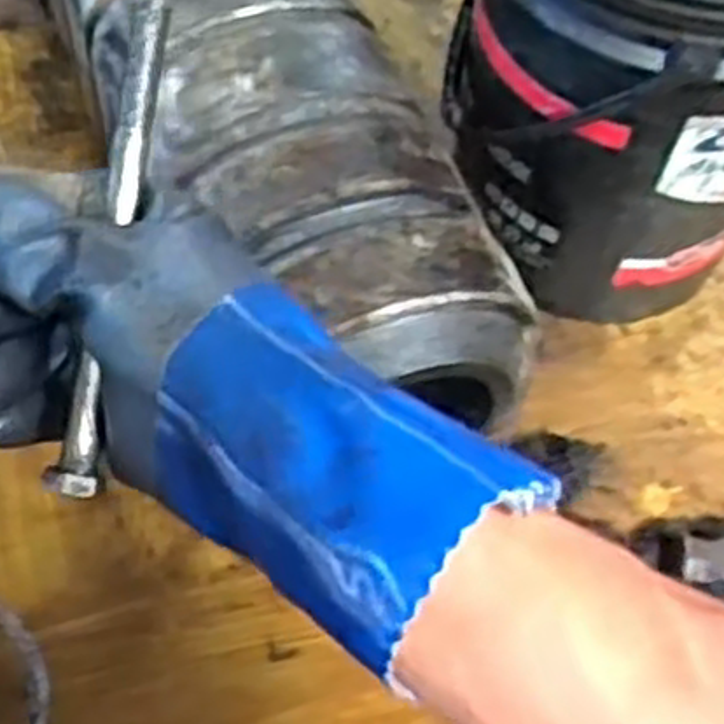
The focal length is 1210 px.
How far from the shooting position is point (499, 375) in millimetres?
842

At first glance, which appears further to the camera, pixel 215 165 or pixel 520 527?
pixel 215 165

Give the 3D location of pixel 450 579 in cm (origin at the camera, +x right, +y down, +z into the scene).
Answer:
(2.5, 6.1, 33.6)

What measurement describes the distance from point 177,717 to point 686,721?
0.590m

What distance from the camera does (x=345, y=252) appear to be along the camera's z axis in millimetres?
799

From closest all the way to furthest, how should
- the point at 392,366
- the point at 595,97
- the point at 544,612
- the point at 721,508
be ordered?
the point at 544,612 < the point at 392,366 < the point at 595,97 < the point at 721,508

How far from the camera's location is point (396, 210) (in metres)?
0.839

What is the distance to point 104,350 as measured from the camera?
0.344 metres

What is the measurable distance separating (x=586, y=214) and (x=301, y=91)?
0.839 feet

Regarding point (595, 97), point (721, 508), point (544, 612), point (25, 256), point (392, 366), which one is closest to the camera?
point (544, 612)

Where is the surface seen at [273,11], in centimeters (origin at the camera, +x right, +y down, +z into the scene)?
(-6.6, -26.2, 92.8)

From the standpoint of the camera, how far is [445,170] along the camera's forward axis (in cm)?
88.3

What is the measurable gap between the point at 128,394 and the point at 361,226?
1.584ft

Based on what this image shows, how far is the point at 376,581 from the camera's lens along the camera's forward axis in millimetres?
313

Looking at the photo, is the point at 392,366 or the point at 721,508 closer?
the point at 392,366

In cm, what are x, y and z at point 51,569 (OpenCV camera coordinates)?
(-24.2, 16.2, 93.6)

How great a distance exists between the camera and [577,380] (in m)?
1.091

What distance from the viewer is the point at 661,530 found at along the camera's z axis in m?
0.979

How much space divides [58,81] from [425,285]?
1.965 ft

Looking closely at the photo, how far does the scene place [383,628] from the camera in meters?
0.312

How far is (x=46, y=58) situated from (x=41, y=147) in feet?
0.343

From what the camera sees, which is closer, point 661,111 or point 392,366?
point 392,366

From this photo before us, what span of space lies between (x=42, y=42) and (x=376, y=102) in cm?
49.6
